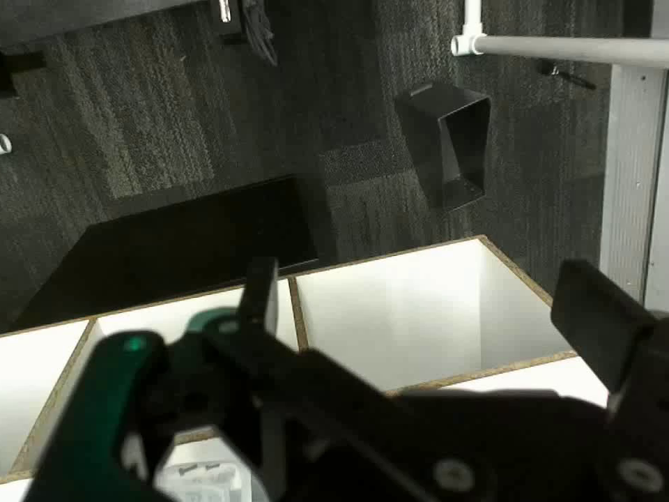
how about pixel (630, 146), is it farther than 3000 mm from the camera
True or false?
false
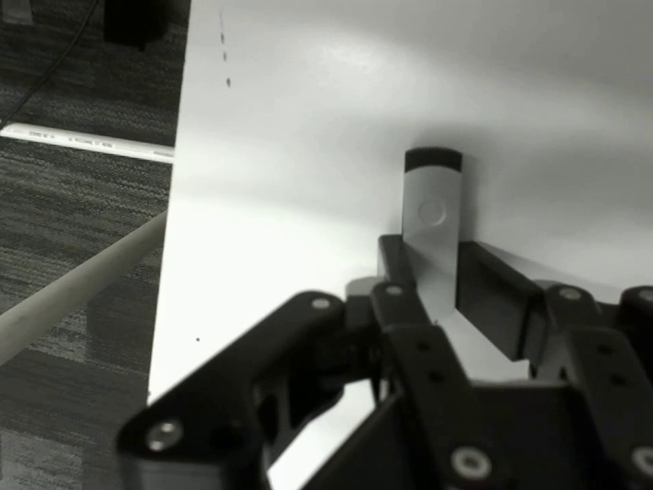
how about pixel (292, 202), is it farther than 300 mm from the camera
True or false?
false
